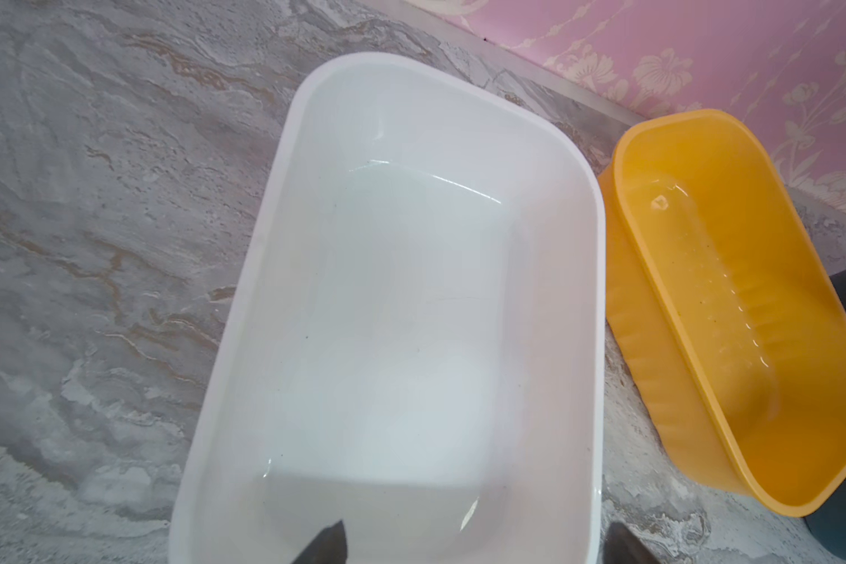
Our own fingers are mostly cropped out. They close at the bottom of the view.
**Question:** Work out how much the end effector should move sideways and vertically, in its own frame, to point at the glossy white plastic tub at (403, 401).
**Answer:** 3.9 cm left / 4.2 cm down

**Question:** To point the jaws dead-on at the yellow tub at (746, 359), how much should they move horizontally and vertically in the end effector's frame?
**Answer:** 23.1 cm right / 7.5 cm down

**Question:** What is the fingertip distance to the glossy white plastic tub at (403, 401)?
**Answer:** 12.7 cm

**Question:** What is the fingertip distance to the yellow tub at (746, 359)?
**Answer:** 31.9 cm

